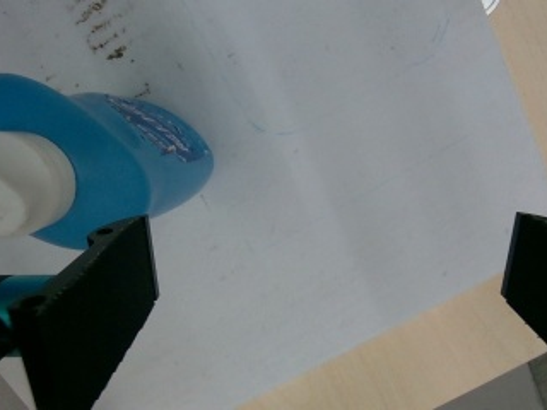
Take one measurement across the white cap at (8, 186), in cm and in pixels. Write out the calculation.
Real size ≈ 3.0 cm
Opposite edges: (8, 132), (8, 234)
Apparent size = 234 - 132 = 102 px
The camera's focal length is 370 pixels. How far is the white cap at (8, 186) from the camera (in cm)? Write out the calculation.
Distance = focal length * real size / apparent size = 370 * 3.0 / 102 = 10.9 cm
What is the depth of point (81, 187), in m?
0.128
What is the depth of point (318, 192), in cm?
30.9
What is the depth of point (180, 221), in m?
0.308
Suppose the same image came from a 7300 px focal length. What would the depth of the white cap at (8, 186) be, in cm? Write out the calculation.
Distance = focal length * real size / apparent size = 7300 * 3.0 / 102 = 214.7 cm
